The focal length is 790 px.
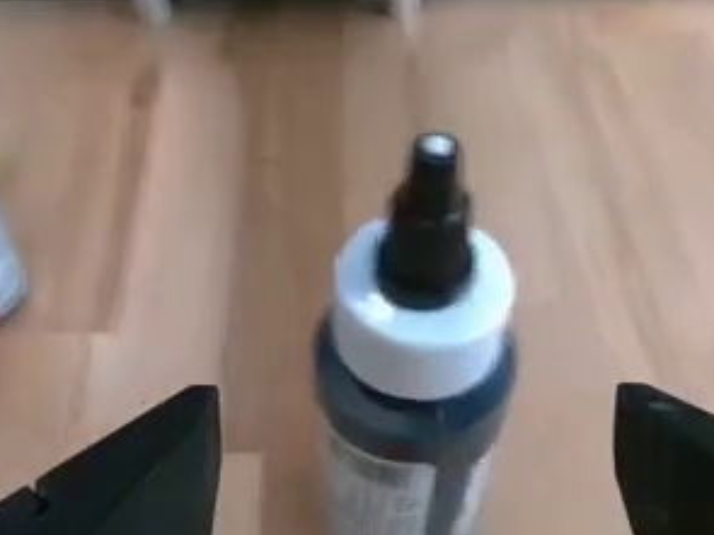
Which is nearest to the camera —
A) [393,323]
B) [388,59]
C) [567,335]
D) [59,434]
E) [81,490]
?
[81,490]

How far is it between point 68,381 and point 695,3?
0.296 meters

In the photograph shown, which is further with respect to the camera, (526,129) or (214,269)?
(526,129)

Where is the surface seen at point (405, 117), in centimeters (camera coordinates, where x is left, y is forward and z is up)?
(-1.8, 28.8, 5.5)

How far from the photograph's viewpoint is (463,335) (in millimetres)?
112

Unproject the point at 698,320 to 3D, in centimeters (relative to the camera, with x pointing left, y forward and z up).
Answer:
(-10.1, 23.0, -1.6)

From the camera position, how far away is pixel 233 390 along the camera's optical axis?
0.699 ft

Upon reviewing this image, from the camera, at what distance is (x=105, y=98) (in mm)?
295

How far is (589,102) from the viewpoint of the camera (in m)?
0.295

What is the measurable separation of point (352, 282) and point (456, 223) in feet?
0.067

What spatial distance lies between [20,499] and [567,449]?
0.159m

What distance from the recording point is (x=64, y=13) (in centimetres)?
33.1

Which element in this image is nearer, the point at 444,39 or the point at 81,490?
the point at 81,490

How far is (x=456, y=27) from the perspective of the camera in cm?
32.6

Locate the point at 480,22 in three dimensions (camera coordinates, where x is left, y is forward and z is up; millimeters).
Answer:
(-52, 329, 102)

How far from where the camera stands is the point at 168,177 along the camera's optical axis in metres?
0.267

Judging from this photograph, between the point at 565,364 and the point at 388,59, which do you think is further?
the point at 388,59

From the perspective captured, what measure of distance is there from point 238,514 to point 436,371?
97 mm

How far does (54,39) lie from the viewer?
0.320 meters

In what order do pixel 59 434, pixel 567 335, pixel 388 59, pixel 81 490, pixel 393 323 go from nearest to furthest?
pixel 81 490
pixel 393 323
pixel 59 434
pixel 567 335
pixel 388 59

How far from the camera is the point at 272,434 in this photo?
0.672ft

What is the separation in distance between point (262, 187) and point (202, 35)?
0.095 m
